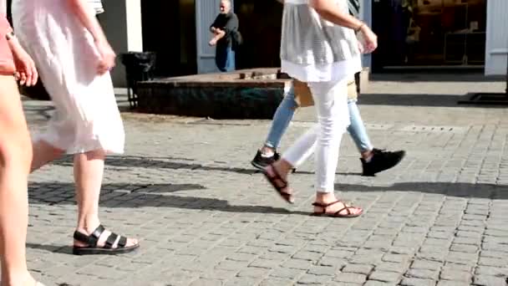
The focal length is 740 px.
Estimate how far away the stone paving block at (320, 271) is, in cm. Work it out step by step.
Opposite edges: (308, 269), (336, 270)
Actual size ≈ 14.1 cm
Apparent size = sqrt((336 - 308)^2 + (270 - 269)^2) = 28 px
Distance from the camera = focal length * actual size / apparent size = 740 * 14.1 / 28 = 372.6 cm
